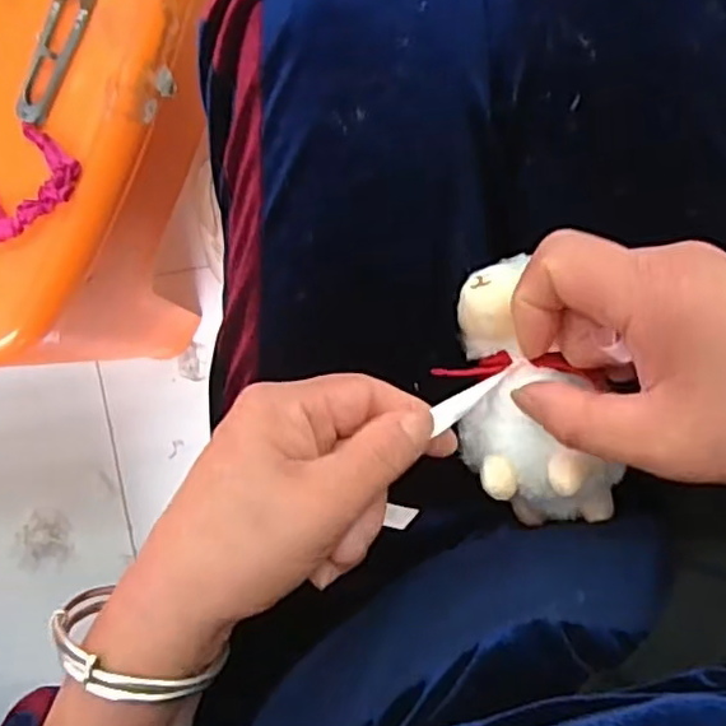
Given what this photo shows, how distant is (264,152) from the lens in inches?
12.04

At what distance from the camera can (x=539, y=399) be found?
285 mm

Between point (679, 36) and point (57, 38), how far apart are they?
0.328m

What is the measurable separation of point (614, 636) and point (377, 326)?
14.8 centimetres

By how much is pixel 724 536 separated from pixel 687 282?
0.118m

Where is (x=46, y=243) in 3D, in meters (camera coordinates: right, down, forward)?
(-0.189, -0.071, 0.436)

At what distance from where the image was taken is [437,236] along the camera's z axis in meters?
0.312

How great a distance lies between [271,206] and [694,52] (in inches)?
6.64

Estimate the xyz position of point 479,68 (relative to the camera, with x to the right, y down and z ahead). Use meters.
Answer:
(0.047, -0.119, 0.305)

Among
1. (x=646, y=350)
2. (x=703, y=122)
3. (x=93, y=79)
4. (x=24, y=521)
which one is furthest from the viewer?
(x=24, y=521)

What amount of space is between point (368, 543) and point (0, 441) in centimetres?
63.7

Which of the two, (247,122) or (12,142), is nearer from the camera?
(247,122)

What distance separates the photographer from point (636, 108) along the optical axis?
29.0 centimetres

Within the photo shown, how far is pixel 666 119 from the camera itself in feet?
0.943

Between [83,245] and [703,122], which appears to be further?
[83,245]

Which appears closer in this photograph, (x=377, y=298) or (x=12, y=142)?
(x=377, y=298)

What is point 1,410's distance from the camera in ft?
2.569

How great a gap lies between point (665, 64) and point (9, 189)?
35.9 cm

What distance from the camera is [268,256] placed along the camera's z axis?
31.2 cm

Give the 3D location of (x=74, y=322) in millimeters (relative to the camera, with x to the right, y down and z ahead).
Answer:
(-189, -26, 481)

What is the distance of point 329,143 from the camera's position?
29.4cm

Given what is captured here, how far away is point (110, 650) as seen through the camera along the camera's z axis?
262 mm

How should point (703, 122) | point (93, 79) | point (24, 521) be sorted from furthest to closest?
1. point (24, 521)
2. point (93, 79)
3. point (703, 122)
